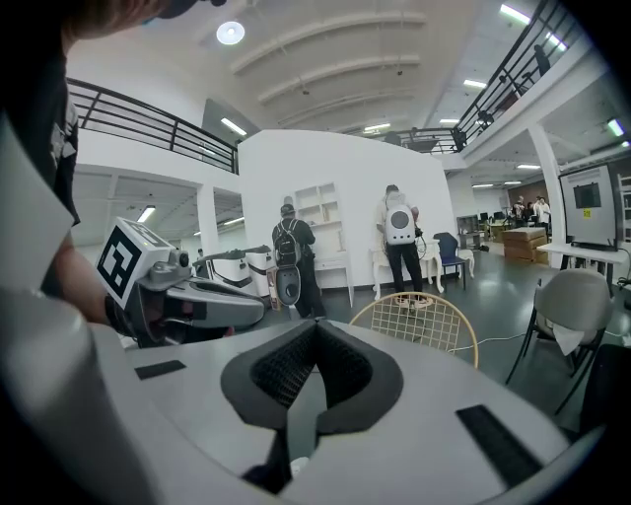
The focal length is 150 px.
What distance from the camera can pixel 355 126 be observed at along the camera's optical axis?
5428 millimetres

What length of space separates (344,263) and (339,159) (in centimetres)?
179.7

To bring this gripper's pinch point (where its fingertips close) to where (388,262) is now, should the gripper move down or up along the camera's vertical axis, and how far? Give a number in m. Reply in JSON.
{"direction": "down", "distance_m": 0.144}

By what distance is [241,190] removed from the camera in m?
3.037

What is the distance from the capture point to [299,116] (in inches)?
182.23

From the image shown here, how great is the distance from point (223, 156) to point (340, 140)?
2.740m

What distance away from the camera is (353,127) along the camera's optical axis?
544.8 cm

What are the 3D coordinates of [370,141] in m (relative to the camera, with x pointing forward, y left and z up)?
(2.191, -0.917, 1.858)

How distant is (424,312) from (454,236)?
1514 mm

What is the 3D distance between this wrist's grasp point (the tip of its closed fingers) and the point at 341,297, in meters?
2.472

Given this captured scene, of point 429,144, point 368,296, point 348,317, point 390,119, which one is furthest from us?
point 390,119

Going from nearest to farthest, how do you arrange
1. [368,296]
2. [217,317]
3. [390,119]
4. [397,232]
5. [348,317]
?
[217,317]
[397,232]
[348,317]
[368,296]
[390,119]

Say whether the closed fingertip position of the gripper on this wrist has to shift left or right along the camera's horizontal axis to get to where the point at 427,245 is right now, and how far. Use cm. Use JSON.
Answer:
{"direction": "right", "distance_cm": 155.1}

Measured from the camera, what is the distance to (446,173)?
339.8 centimetres

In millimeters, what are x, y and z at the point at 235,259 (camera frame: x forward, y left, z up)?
(1844, 1095, -150)

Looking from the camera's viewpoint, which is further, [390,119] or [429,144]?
[390,119]

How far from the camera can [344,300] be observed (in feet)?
7.516

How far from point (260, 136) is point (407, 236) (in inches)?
138.37

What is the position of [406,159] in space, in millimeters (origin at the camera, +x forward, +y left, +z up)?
(2069, -1497, 1498)

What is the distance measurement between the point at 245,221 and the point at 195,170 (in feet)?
4.669

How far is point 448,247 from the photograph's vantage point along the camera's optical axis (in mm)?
1870

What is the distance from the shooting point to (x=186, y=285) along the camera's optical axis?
0.471ft

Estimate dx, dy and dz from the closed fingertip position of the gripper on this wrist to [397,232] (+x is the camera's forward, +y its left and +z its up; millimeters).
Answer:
(1363, -860, 226)

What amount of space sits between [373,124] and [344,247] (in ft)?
20.875

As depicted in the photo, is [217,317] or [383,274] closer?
[217,317]

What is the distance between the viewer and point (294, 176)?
260.8 centimetres
